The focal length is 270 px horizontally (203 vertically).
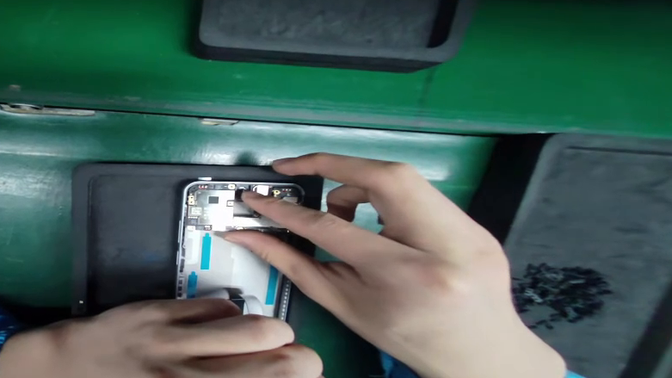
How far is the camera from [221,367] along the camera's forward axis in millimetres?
110

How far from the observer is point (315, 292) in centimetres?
17.0

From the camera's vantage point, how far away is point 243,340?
0.121 m

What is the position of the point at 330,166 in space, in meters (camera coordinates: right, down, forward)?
(0.000, -0.015, 0.158)

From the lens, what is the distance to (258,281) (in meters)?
0.203

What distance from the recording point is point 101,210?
13.4 cm

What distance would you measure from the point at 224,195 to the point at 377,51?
0.484 ft

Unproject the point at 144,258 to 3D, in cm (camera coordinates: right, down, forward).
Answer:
(-10.6, 6.5, 15.7)

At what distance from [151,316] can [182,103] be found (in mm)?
176

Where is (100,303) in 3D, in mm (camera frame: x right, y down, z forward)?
(-137, 112, 144)

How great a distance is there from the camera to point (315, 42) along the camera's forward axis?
203mm

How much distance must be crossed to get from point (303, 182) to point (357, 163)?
5.0 cm

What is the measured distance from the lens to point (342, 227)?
0.502 feet

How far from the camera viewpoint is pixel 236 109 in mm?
192

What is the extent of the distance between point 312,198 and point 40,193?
0.181 metres

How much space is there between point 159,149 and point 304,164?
0.087 meters

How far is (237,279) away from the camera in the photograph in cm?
19.3

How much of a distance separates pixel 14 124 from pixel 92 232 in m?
0.111
